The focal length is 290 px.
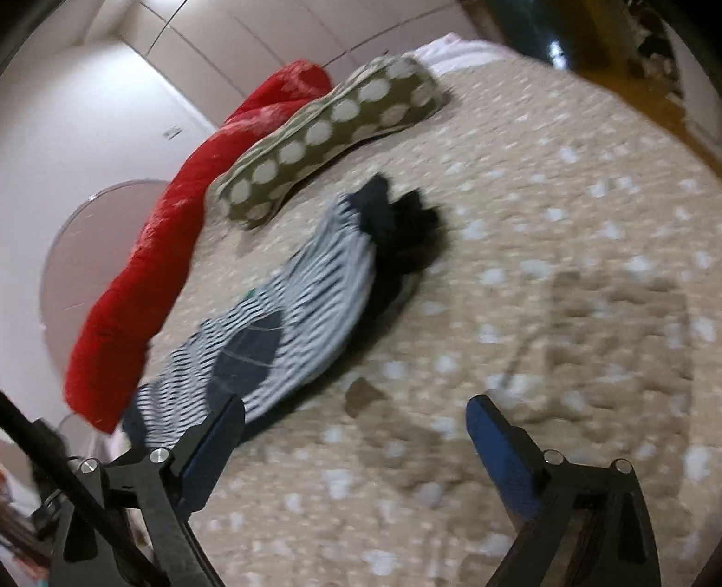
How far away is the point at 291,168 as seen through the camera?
38.5 cm

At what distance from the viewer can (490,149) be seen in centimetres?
20.1

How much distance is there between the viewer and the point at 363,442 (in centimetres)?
12.7

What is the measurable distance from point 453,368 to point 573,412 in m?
0.06

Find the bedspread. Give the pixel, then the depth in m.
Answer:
[545,273], 0.120 m

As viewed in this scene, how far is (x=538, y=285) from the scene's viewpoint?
120mm

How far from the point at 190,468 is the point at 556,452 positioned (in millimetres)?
109

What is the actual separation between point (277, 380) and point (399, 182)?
20.9 centimetres

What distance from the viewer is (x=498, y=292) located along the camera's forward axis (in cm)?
13.2

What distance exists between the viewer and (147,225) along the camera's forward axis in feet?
1.86

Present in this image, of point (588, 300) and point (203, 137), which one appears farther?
point (203, 137)

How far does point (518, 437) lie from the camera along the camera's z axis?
7.2 cm

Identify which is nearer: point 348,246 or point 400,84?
point 348,246

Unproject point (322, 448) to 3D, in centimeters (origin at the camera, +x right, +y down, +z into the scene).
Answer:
(-2.1, 8.4, 13.8)

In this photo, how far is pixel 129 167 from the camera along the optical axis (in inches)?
50.60

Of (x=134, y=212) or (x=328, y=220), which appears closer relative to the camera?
(x=328, y=220)

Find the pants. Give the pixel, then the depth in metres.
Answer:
[303,297], 0.183 metres

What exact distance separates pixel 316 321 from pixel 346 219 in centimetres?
6.4

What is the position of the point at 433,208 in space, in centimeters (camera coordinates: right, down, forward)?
(5.4, -6.4, 20.4)
